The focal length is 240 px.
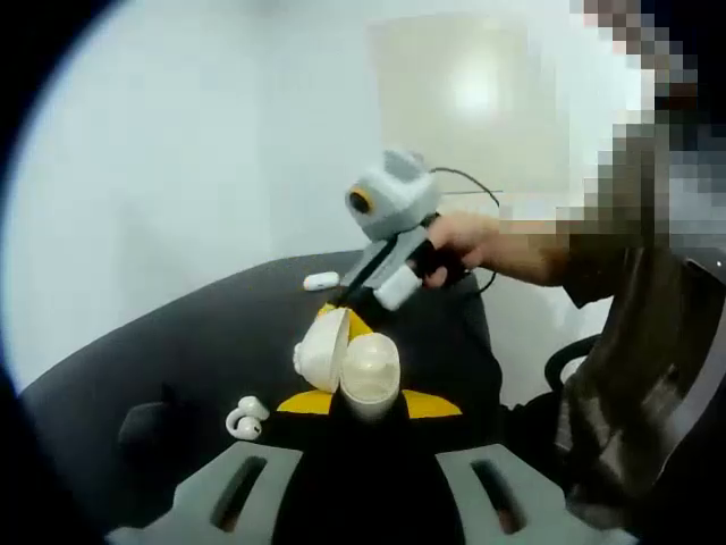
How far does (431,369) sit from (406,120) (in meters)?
0.745

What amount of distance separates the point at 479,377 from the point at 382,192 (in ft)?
0.530

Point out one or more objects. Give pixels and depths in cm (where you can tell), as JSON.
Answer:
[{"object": "cream egg-shaped charging case", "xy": [354, 363], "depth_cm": 11.3}, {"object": "black tabletop", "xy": [170, 363]}, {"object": "white ear-hook earphone", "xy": [243, 417], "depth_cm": 11.3}]

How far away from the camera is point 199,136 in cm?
52.1

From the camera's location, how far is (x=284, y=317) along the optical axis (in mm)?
289

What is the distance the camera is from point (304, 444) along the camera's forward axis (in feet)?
0.206

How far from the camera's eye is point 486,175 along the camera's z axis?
61.8 centimetres

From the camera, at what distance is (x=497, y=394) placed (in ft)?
0.406

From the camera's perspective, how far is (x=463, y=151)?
0.617 m

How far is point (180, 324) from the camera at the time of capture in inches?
11.92

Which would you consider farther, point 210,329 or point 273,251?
point 273,251

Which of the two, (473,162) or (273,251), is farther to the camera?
(273,251)

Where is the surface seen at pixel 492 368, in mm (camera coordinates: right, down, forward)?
(87, 63, 148)

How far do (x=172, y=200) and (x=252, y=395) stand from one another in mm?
665

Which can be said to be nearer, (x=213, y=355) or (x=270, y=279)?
(x=213, y=355)

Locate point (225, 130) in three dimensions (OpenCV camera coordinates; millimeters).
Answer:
(-516, -532, 611)

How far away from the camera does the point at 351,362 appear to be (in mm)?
113

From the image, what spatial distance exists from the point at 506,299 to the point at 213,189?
101.6cm
